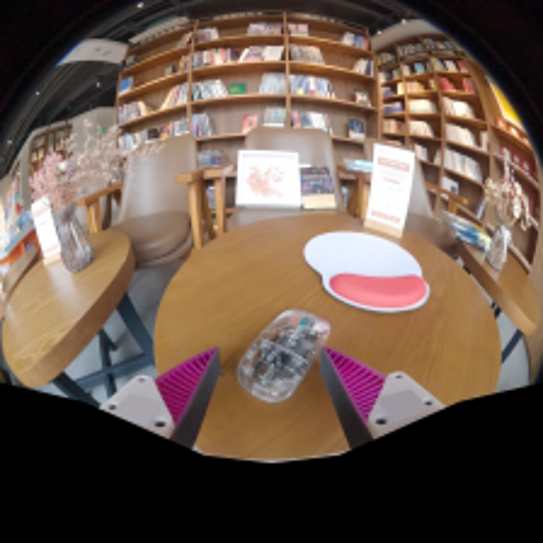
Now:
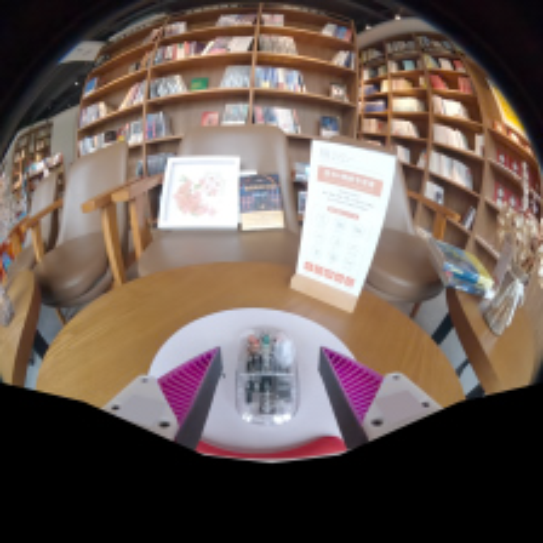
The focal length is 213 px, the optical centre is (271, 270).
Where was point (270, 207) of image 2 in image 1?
[324, 192]
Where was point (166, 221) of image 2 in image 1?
[242, 199]
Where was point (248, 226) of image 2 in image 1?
[309, 206]
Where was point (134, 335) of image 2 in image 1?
[280, 243]
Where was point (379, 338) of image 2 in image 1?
[417, 249]
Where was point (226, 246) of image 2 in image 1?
[298, 217]
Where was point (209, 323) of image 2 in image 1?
[327, 236]
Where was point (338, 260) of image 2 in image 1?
[390, 208]
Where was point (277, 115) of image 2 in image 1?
[312, 118]
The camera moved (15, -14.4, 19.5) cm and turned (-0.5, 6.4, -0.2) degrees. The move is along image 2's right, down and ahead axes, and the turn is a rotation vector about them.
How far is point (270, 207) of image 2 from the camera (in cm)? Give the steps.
In image 1: (324, 192)
Lens distortion: too large to triangulate
Depth by eye: about 75.4 cm
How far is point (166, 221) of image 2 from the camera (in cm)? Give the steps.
In image 1: (242, 199)
Lens distortion: too large to triangulate
Depth by eye: about 69.1 cm
